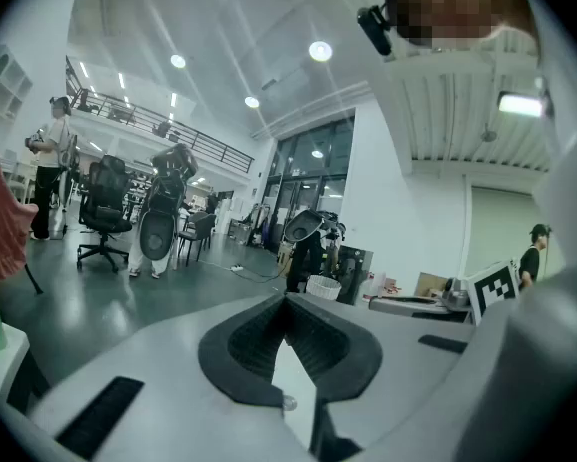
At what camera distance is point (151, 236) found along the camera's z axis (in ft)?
3.588

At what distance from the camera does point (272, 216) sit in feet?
16.288

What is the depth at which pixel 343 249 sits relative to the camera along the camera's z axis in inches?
87.02

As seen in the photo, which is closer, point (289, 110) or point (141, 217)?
point (141, 217)

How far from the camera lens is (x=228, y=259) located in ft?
9.183

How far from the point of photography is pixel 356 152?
10.093 ft

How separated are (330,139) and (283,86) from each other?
2.236 meters

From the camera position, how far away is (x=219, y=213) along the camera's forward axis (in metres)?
6.080

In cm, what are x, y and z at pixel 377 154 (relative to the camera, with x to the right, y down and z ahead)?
(191.3, -159.8, 272.9)

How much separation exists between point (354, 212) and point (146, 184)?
20.313 feet

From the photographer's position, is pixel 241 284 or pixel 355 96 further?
pixel 355 96

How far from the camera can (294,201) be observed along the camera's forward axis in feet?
14.705

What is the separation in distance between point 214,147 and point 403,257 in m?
6.643

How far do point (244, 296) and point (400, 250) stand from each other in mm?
2506

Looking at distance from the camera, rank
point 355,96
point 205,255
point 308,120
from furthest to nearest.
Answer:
point 308,120 → point 355,96 → point 205,255

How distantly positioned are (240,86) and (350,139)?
4.052 meters

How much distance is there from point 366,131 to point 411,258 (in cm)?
293.7

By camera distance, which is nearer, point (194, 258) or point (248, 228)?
point (194, 258)

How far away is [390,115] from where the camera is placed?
1.228 meters

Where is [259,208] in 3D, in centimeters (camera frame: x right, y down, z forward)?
(-101.0, -78.5, 514.5)

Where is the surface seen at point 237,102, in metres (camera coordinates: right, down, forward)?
(-1.867, -4.773, 4.308)

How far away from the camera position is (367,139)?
9.542 ft

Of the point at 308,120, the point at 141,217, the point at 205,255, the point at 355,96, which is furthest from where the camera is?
the point at 308,120
